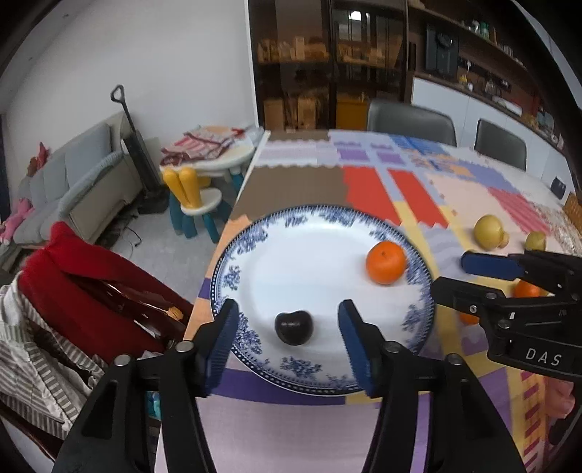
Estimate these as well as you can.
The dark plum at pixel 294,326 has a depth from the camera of 156 mm.
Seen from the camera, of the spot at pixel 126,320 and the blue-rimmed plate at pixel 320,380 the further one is the spot at pixel 126,320.
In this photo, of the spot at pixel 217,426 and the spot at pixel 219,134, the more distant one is the spot at pixel 219,134.
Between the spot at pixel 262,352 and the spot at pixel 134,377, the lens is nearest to the spot at pixel 134,377.
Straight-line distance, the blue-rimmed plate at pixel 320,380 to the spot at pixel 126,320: 325 mm.
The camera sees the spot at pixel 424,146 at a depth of 515 mm.
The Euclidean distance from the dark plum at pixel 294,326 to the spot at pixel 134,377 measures 117 mm.
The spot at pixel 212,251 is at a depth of 1262 mm.
